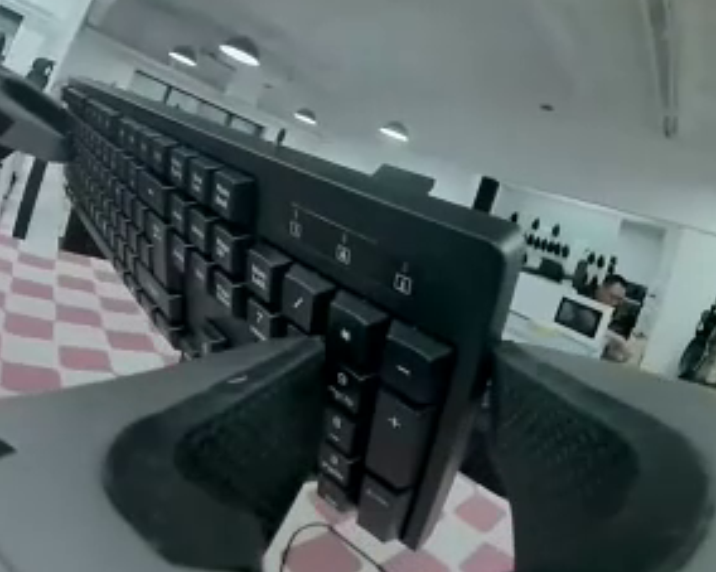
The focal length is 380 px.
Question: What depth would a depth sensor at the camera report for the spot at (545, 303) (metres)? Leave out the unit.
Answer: 2.292

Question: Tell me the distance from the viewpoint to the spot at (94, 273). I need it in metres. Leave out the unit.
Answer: 0.862

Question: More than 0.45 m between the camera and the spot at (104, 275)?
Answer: yes

